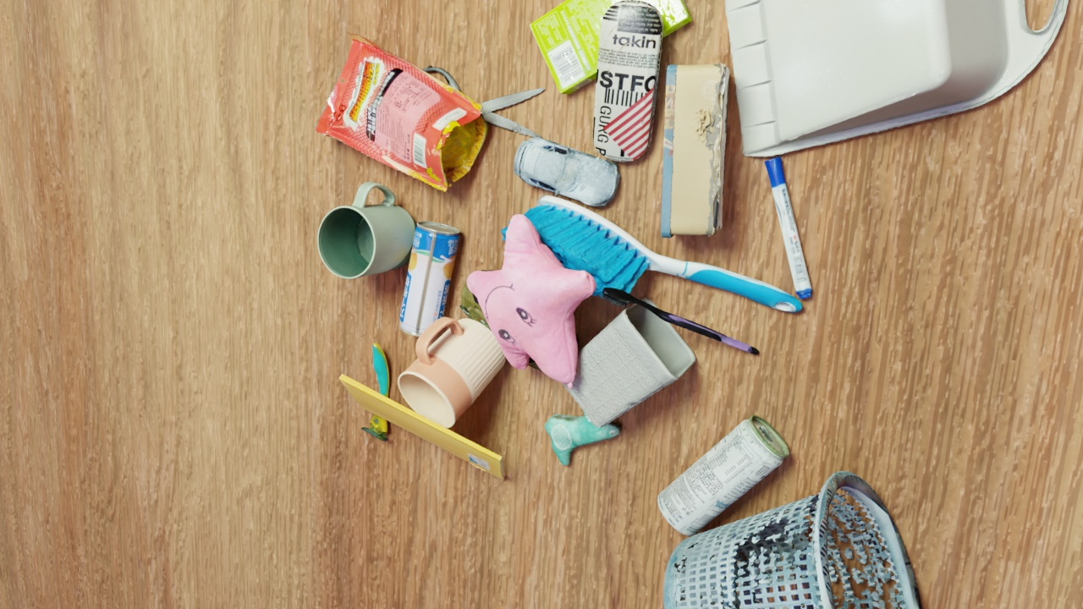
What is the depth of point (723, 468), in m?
0.811
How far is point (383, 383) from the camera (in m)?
1.003
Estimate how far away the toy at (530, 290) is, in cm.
81.8
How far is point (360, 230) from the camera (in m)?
0.892
